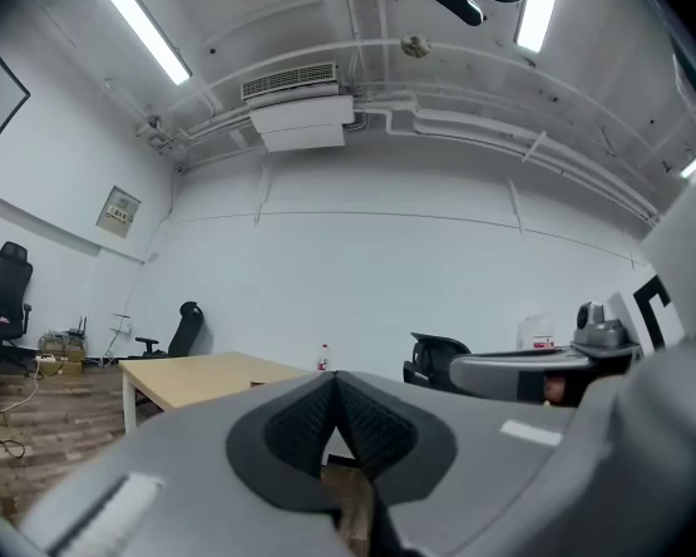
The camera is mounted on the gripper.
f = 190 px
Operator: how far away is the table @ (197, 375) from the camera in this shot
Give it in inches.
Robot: approx. 30.6 in
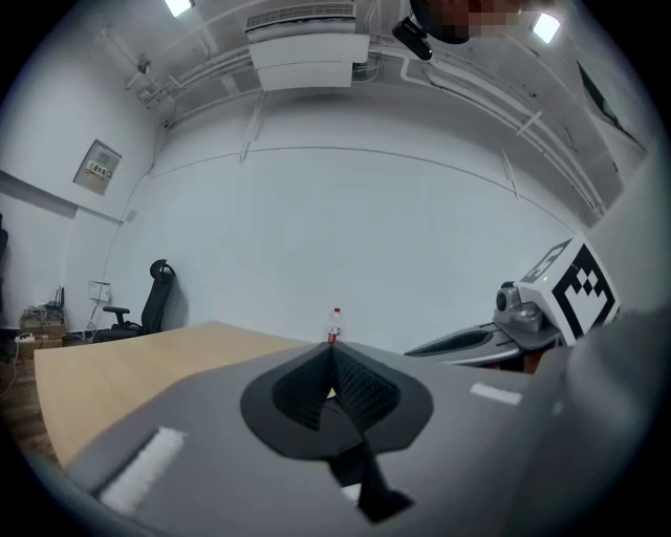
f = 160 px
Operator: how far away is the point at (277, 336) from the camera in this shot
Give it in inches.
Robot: approx. 36.3 in
